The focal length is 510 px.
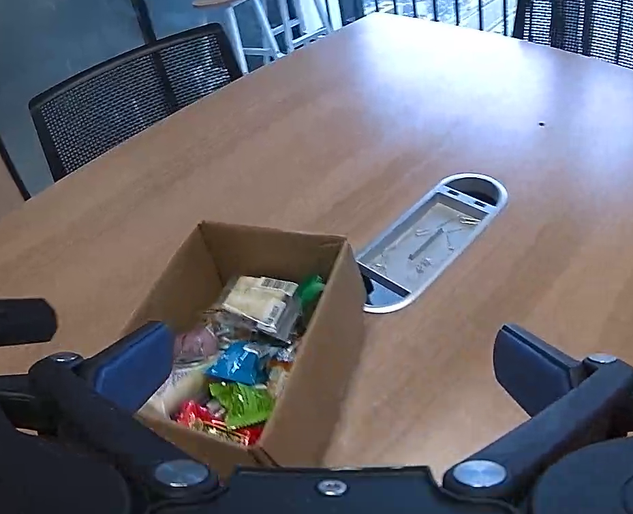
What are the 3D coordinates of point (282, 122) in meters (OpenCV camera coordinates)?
(-0.057, -0.220, 0.813)

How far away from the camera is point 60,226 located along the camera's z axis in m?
0.708

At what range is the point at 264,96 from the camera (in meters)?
0.899

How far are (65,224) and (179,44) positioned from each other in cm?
49.2

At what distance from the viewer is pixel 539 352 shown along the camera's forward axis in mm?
106

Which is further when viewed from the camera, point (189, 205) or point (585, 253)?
point (189, 205)

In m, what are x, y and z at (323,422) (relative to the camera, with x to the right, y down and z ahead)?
(0.005, 0.133, 0.393)

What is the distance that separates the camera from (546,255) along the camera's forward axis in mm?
510

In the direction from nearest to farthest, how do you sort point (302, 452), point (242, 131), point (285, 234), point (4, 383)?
point (4, 383) → point (302, 452) → point (285, 234) → point (242, 131)

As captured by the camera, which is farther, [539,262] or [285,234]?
[539,262]

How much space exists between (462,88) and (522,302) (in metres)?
0.460

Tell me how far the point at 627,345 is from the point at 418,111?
49.7cm

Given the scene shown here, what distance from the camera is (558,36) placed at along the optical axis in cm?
96.3

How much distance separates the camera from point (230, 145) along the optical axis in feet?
2.594

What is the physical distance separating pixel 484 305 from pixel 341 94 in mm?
514

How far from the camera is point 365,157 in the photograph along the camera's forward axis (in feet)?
2.299

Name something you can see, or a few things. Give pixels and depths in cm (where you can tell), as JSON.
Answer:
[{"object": "open cardboard box", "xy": [318, 369], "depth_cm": 37.9}, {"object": "silver cable hatch", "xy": [427, 239]}]

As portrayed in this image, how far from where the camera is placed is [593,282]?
0.469 meters
